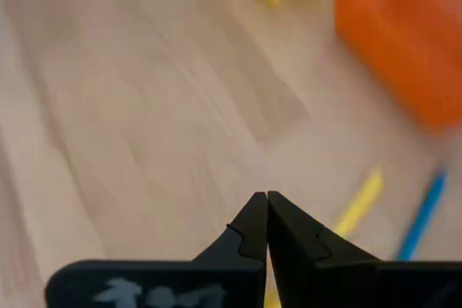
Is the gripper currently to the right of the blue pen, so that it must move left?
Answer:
No.
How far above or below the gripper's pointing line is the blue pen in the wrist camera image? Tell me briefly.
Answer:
0.059 m down in the tool frame.
